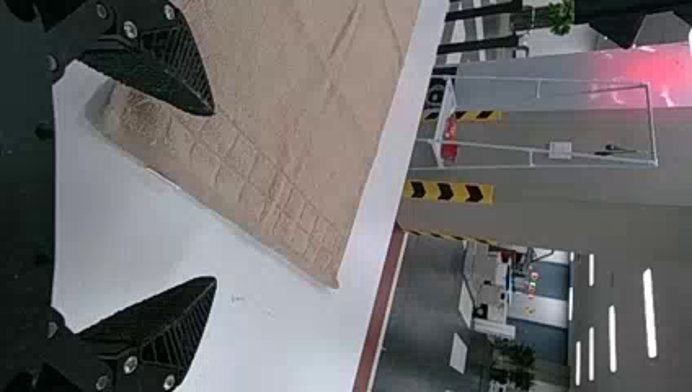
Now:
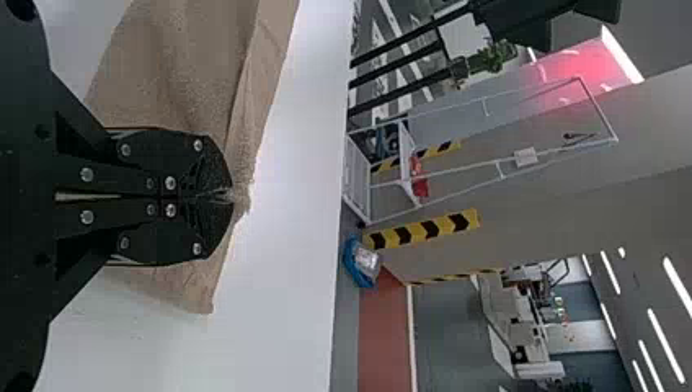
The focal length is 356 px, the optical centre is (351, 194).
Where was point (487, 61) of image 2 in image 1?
[555, 18]
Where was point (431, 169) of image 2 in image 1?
[464, 137]
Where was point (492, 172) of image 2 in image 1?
[522, 158]
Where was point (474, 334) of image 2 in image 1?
[448, 284]
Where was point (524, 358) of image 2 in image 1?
[484, 315]
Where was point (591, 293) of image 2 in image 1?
[566, 276]
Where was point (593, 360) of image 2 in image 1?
[543, 331]
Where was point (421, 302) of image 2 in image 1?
[412, 249]
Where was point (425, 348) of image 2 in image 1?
[403, 289]
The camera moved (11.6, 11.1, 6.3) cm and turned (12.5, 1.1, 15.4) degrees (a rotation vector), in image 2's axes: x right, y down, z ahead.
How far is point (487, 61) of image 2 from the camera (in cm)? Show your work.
Match in image 1: (555, 18)
Lens distortion: small
With the camera's turn undone = (555, 18) rotated by (-12.5, -1.1, -15.4) degrees = (490, 66)
Parallax in y = 66 - 61 = 5 px, too small to triangulate
Estimated depth ≈ 1026.7 cm
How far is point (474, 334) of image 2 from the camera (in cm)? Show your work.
Match in image 1: (448, 284)
Lens distortion: small
With the camera's turn undone = (448, 284) rotated by (-12.5, -1.1, -15.4) degrees = (480, 340)
Parallax in x = 480 - 474 = 6 px, too small to triangulate
Estimated depth ≈ 498.9 cm
